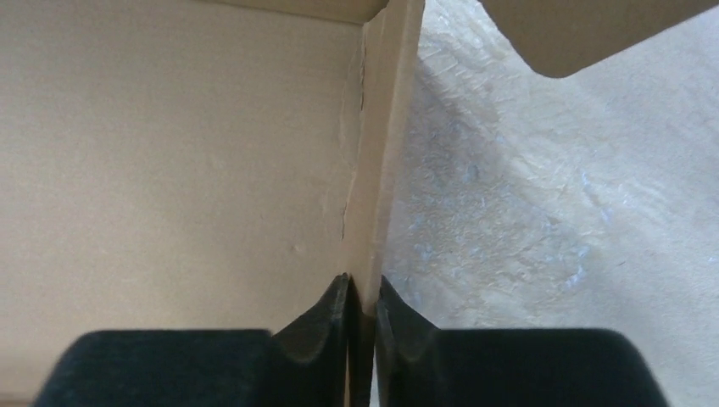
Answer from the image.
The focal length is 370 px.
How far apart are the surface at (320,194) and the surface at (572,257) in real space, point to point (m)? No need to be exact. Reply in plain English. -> A string stretched from the surface at (320,194) to the surface at (572,257) would measure 0.11m.
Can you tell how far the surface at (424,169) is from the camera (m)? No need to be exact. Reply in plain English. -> From the lens, the surface at (424,169) is about 0.16m away.
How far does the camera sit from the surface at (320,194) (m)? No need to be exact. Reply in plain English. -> The estimated depth of the surface at (320,194) from the camera is 0.16m.
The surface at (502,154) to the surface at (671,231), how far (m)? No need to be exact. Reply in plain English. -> A string stretched from the surface at (502,154) to the surface at (671,231) would measure 0.08m.
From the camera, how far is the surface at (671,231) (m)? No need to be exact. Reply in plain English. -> The surface at (671,231) has a depth from the camera of 0.15m.
